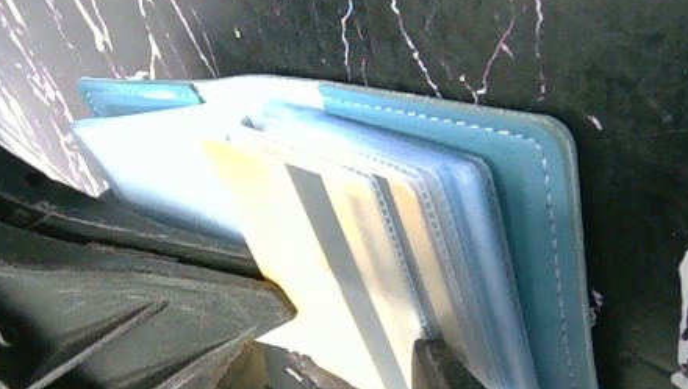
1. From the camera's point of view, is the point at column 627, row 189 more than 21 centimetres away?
no
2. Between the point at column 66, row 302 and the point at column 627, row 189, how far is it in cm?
15.3 centimetres
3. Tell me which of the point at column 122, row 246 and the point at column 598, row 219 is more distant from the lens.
the point at column 122, row 246
